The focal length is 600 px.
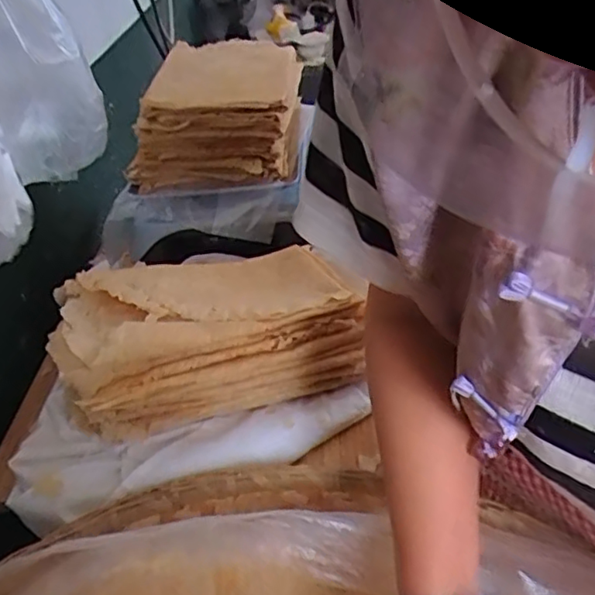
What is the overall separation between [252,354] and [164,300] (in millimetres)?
122

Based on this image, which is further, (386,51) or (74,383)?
(74,383)

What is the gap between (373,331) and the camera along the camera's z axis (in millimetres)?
435

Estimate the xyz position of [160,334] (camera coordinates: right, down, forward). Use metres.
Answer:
(-0.131, 0.035, 0.577)

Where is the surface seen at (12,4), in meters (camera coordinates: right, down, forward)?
(-0.273, -0.281, 0.579)

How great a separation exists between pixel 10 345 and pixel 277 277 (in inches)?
15.58

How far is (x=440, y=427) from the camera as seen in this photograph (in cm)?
41.1

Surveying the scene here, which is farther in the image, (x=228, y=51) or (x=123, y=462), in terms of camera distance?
(x=228, y=51)

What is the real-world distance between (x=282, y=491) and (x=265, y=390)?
9.8 centimetres

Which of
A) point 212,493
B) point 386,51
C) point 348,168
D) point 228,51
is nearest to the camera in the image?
point 386,51

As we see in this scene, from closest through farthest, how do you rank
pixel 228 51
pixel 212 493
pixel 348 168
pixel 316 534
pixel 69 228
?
pixel 348 168, pixel 316 534, pixel 212 493, pixel 228 51, pixel 69 228

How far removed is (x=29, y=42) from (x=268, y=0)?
223.6 centimetres

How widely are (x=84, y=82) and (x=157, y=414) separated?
36.1 cm

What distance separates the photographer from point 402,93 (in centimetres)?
26.2

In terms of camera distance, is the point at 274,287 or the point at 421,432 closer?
the point at 421,432

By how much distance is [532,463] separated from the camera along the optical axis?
340 millimetres

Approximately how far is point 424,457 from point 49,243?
74.5cm

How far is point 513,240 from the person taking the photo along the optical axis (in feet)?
0.833

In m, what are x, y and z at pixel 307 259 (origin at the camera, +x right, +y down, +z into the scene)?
(0.012, -0.046, 0.733)

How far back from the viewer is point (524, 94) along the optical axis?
0.229 metres

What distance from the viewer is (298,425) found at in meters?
0.595

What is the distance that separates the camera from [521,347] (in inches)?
10.84

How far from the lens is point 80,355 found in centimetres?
56.7
